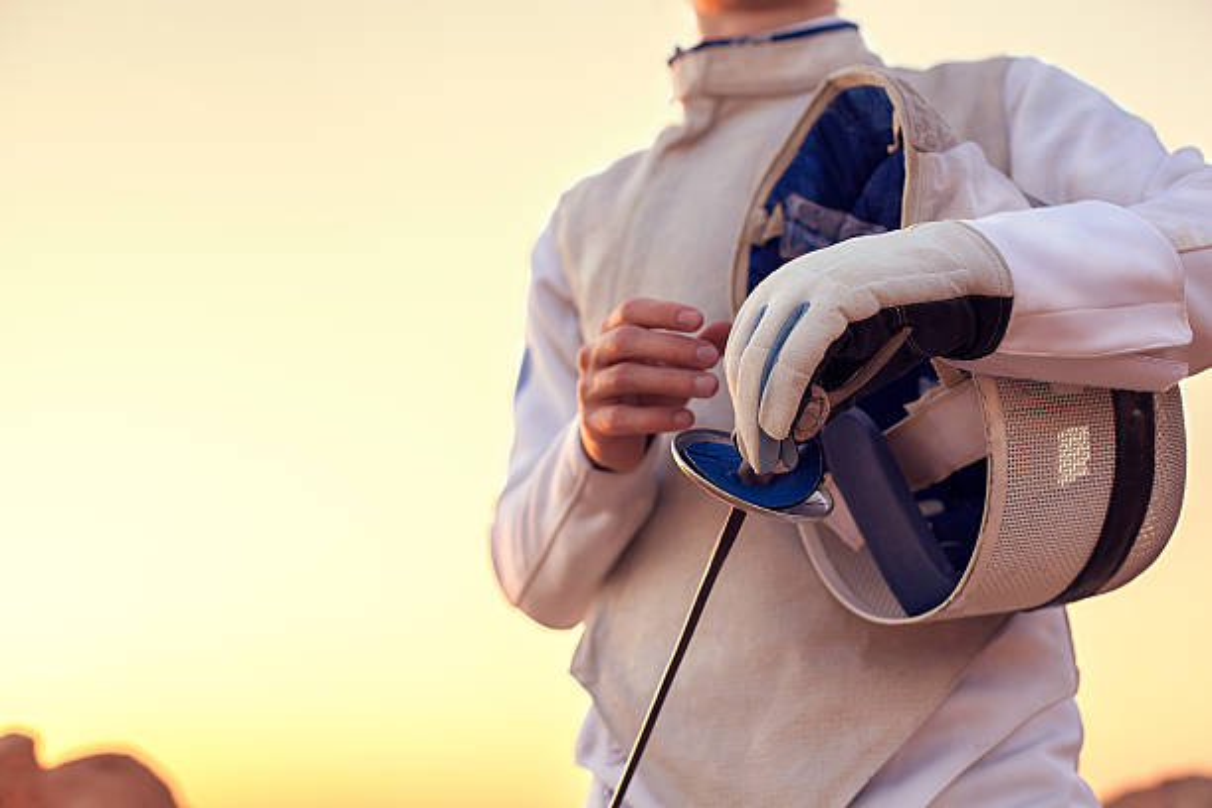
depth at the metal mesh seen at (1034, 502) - 1.1 m.
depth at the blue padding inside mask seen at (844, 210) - 1.3 m.
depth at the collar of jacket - 1.5 m.
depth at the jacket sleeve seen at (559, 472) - 1.4 m.
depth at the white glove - 1.0 m.
